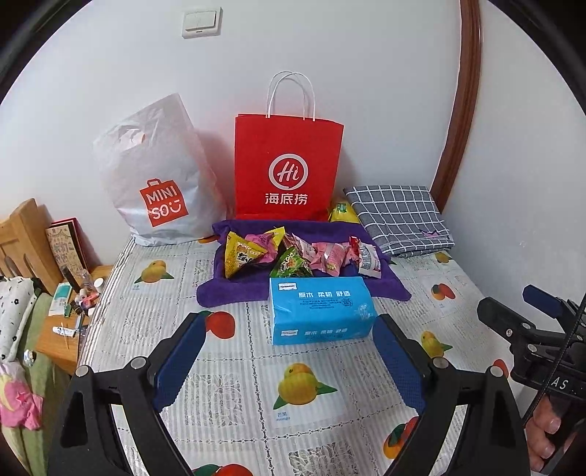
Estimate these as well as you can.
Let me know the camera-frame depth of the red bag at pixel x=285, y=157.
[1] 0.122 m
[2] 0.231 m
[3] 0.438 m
[3]
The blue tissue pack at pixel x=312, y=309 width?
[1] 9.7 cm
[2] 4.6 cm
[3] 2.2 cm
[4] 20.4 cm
[1]
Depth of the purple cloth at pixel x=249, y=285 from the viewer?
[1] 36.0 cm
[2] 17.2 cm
[1]
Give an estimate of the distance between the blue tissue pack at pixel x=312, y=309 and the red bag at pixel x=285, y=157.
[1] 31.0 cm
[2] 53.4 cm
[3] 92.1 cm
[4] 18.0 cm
[1]
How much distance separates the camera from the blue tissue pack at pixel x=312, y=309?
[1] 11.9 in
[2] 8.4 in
[1]
